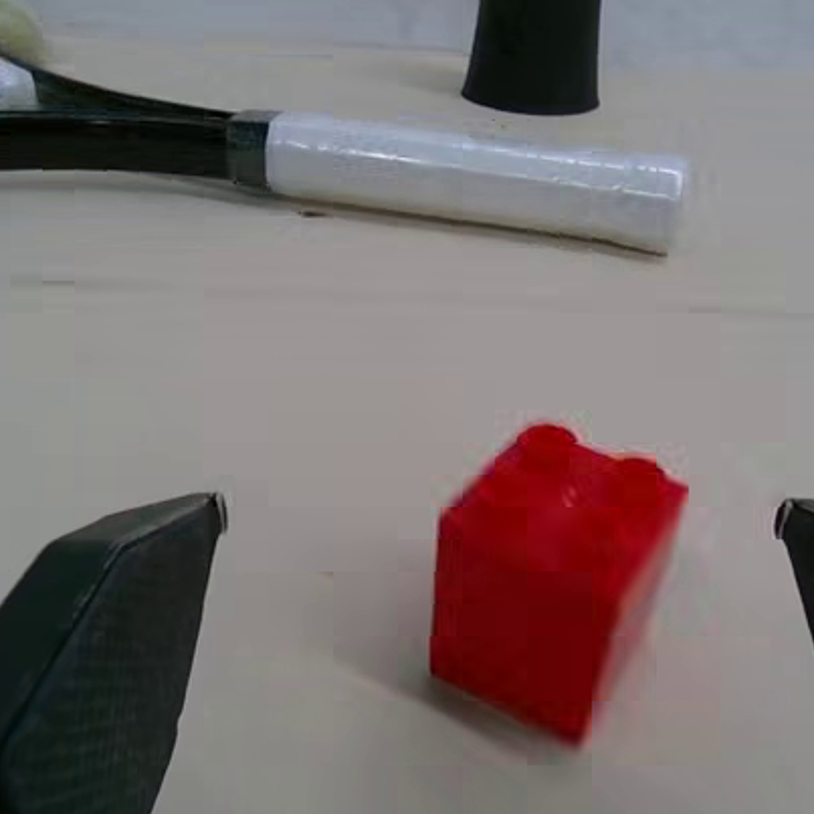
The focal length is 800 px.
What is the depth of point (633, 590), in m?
0.119
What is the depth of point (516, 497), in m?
0.128
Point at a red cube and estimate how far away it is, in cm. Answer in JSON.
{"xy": [552, 580], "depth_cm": 11.7}
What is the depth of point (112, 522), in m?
0.083
